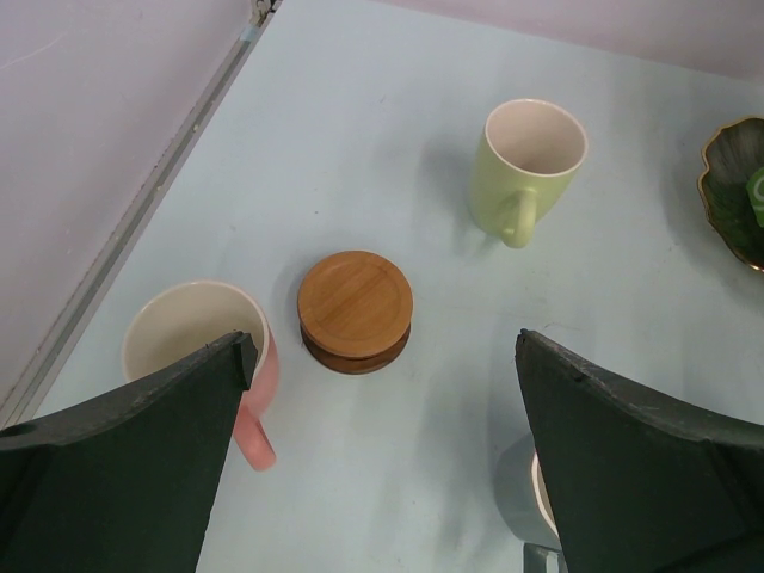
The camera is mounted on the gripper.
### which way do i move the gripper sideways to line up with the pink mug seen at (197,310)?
Left.

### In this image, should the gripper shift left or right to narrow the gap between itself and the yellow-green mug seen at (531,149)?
Right.

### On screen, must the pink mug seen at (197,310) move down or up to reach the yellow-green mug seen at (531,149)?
Up.

